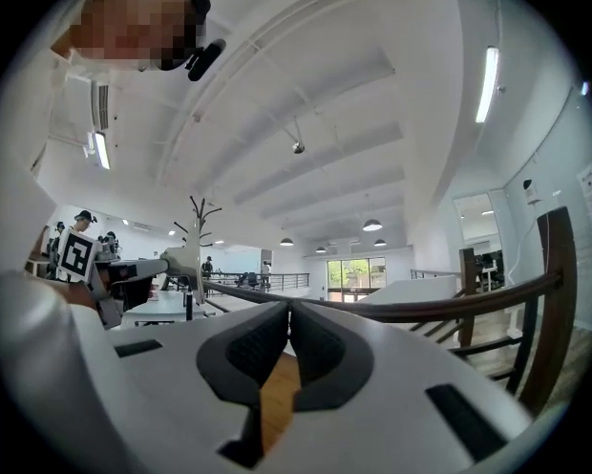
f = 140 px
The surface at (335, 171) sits 3.62 m from the camera.
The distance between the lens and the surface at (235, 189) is 4.40 m.
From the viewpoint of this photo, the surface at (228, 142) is 2.60 m away.
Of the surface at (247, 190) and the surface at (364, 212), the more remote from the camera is the surface at (364, 212).
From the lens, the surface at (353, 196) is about 4.49 m away.
